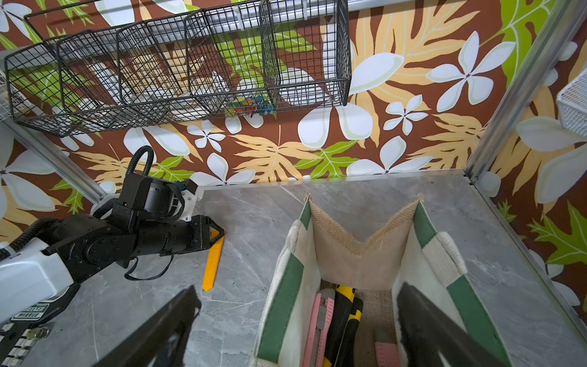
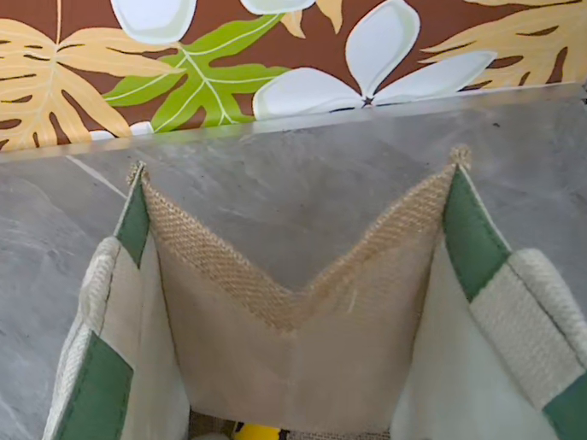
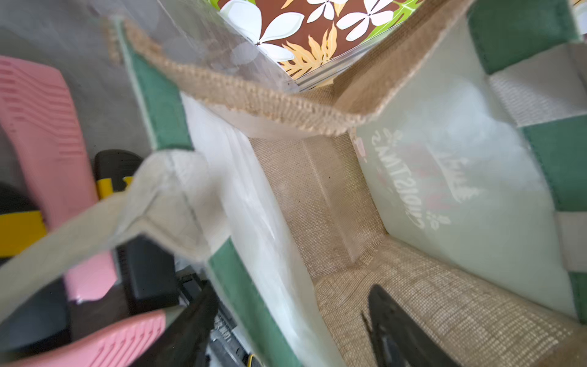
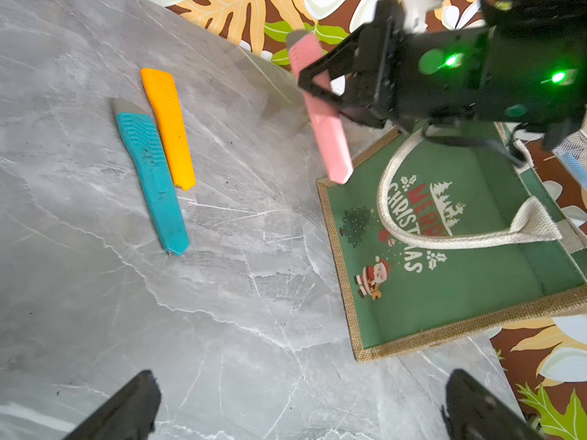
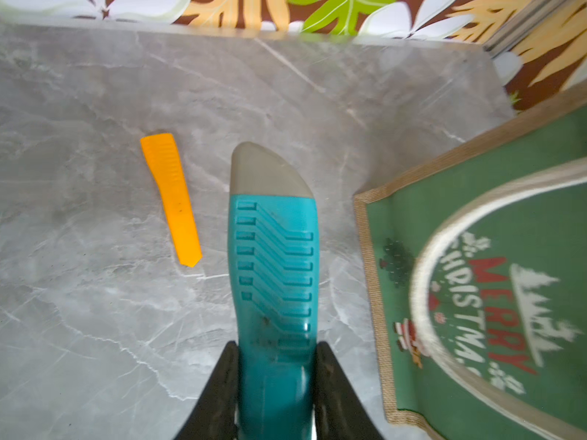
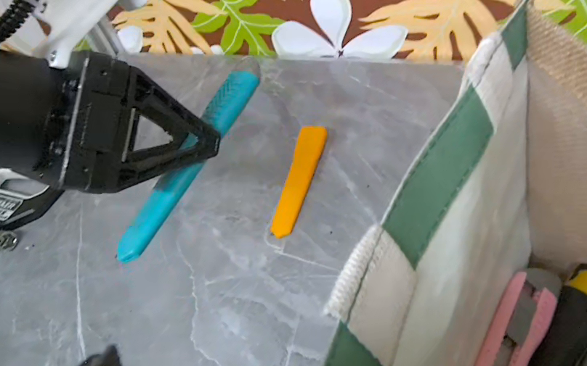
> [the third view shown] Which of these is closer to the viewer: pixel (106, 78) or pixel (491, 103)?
Pixel (491, 103) is nearer.
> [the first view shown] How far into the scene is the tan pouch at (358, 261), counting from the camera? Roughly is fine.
Somewhere near 0.24m.
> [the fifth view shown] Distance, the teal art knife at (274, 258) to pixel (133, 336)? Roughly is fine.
roughly 0.22m
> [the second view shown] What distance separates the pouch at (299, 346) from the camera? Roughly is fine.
Roughly 0.26m.
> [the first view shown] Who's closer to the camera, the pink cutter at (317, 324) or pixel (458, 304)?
I'd say pixel (458, 304).
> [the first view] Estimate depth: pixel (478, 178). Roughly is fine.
Depth: 0.56m.
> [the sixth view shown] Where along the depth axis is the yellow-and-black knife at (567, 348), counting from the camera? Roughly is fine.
0.33m.
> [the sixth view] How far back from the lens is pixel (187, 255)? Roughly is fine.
0.54m.
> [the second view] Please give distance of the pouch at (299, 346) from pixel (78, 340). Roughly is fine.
I'd say 0.09m.
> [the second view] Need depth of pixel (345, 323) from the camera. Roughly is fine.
0.27m, roughly.
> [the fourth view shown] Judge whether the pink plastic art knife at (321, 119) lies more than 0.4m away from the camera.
No
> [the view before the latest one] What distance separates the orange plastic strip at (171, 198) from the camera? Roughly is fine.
Estimated at 0.25m.
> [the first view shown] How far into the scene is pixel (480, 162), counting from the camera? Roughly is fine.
0.53m or so.
